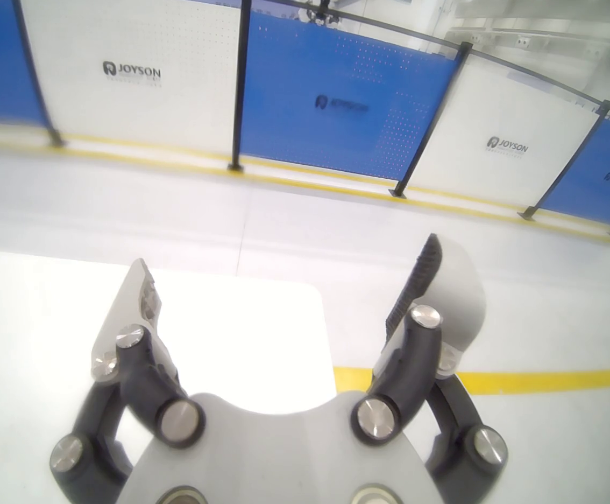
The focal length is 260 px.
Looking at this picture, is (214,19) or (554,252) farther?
(554,252)

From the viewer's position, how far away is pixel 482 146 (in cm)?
217.3

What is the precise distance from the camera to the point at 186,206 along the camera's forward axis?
5.184 ft

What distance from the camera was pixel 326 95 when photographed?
181.1cm

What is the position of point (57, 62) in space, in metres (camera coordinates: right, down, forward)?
(-1.722, -1.327, 1.505)

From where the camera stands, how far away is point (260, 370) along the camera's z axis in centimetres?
37.2

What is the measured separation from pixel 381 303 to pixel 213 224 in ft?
3.455

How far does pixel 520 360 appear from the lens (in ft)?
4.330

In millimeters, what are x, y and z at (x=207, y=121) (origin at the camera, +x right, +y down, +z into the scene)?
(-745, -990, 1866)

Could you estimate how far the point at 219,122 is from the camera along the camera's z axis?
1.872 m

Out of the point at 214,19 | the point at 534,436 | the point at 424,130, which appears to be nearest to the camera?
the point at 534,436

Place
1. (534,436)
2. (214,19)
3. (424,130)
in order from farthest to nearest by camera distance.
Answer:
(424,130) → (214,19) → (534,436)

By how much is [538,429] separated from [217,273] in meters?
1.548

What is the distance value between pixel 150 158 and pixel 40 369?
1.999m

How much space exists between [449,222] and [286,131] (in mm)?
1501

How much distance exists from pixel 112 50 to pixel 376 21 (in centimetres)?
176.0

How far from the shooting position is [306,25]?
1.537m

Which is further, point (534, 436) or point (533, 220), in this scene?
point (533, 220)

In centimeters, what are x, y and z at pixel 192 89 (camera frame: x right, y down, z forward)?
(-80.1, -115.5, 171.3)

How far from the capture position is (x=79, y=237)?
1.221 metres

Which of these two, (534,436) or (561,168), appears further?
(561,168)

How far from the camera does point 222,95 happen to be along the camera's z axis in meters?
1.755

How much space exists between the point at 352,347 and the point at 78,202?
5.682 ft
